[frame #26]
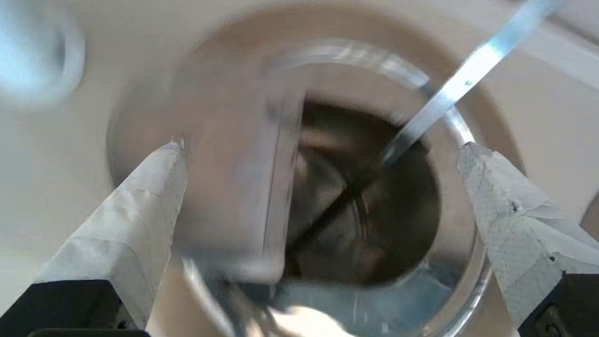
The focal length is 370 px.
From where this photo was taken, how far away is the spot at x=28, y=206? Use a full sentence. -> From where the picture was taken, the spot at x=28, y=206 is about 21.7 centimetres away.
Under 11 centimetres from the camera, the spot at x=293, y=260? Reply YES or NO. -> NO
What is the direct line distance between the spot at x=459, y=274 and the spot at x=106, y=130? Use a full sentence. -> From the spot at x=459, y=274 to the spot at x=106, y=130 it is 27.2 centimetres.
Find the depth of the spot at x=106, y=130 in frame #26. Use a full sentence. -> The photo places the spot at x=106, y=130 in frame #26 at a depth of 24.3 centimetres.
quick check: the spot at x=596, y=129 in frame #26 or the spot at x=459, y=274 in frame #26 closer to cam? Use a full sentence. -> Between the spot at x=596, y=129 in frame #26 and the spot at x=459, y=274 in frame #26, the one closer to the camera is the spot at x=459, y=274 in frame #26.
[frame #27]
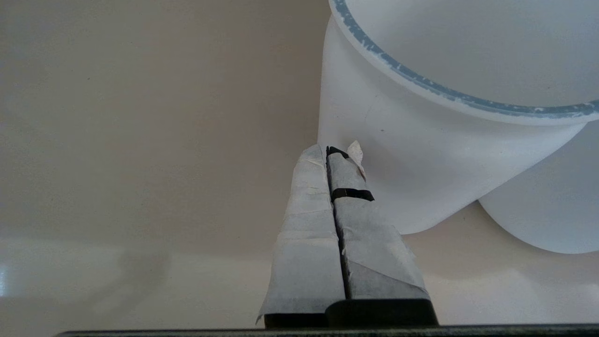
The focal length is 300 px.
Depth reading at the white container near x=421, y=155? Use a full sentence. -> The white container near x=421, y=155 lies at roughly 10.2 centimetres from the camera.
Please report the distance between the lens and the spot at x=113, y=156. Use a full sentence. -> From where the picture was taken, the spot at x=113, y=156 is about 21.8 centimetres away.
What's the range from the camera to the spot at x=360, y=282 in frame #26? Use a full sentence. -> The distance between the lens and the spot at x=360, y=282 in frame #26 is 26.1 centimetres.
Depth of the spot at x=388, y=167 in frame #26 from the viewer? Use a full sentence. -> From the look of it, the spot at x=388, y=167 in frame #26 is 29.1 centimetres from the camera.
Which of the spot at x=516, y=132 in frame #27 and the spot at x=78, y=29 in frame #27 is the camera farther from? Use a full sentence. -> Depth comparison of the spot at x=516, y=132 in frame #27 and the spot at x=78, y=29 in frame #27: the farther is the spot at x=78, y=29 in frame #27.
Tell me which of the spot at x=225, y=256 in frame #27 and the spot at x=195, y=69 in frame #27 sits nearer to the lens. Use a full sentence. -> Of the spot at x=225, y=256 in frame #27 and the spot at x=195, y=69 in frame #27, the one in front from the camera's view is the spot at x=225, y=256 in frame #27.
